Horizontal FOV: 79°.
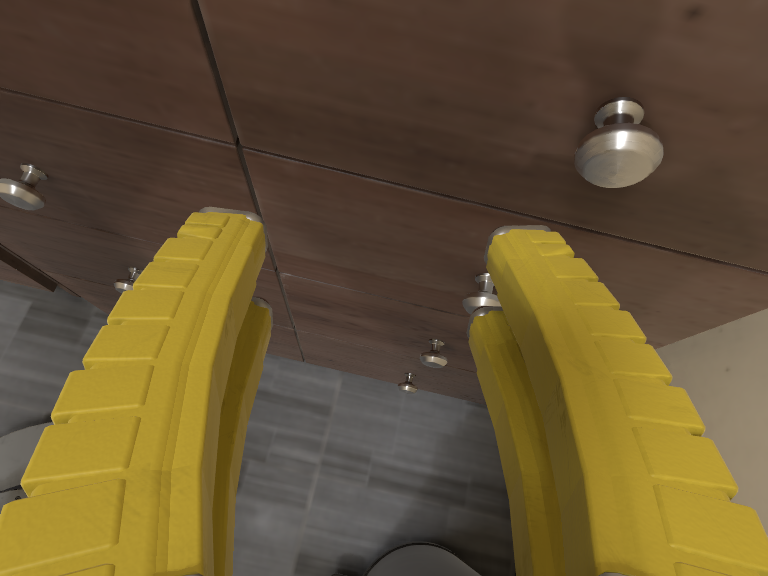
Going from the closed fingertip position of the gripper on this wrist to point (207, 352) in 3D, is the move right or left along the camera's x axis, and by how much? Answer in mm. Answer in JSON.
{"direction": "left", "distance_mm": 30}

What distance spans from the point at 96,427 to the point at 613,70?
0.213m

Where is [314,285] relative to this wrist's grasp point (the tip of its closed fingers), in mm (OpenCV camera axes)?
(-72, -3, 355)

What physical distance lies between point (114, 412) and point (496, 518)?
3.217 feet

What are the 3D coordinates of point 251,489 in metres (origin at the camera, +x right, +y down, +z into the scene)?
(-0.252, 0.383, 0.892)

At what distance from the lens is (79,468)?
6.4cm

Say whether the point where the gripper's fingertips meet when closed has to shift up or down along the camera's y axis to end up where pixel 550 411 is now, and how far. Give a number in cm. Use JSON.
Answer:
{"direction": "down", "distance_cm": 2.4}

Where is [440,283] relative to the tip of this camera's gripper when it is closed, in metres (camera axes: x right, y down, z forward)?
(0.054, -0.004, 0.279)

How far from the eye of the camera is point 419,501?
2.994ft

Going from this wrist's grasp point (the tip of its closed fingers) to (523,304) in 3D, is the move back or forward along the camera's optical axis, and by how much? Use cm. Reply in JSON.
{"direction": "back", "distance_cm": 3.4}

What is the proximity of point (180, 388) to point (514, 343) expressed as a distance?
9.7cm

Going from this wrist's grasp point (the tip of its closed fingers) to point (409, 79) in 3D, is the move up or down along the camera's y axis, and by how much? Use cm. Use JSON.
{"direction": "up", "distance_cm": 9.7}

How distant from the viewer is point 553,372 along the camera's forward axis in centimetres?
9.2

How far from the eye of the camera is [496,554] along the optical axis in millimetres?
892

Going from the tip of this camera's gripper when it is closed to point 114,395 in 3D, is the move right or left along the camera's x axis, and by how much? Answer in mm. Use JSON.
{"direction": "left", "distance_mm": 40}

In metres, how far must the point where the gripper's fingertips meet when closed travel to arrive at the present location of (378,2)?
0.120

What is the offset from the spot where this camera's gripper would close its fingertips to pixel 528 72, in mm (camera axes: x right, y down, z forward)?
(64, -92, 54)

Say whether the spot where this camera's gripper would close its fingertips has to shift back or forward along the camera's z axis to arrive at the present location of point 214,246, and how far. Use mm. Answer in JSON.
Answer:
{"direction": "back", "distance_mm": 31}

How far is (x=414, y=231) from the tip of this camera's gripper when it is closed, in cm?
20.7

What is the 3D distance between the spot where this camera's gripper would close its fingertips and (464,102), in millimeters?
124
